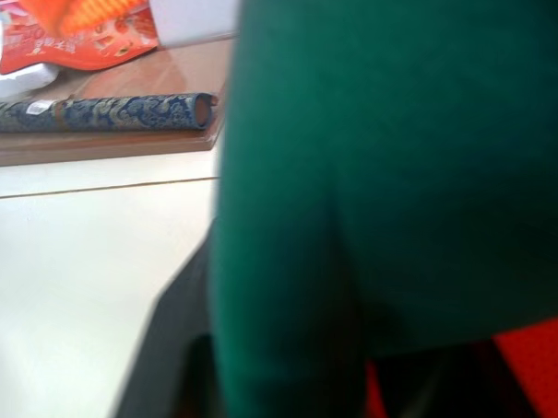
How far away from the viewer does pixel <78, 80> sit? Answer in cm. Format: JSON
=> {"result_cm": 60.6}
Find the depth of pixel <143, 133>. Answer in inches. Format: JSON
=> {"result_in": 15.8}
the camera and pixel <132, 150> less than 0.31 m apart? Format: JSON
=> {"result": false}
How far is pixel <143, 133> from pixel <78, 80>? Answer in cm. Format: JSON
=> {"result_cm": 30.6}
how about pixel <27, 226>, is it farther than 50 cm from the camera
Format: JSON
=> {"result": false}
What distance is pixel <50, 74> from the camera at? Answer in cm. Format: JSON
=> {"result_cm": 57.4}
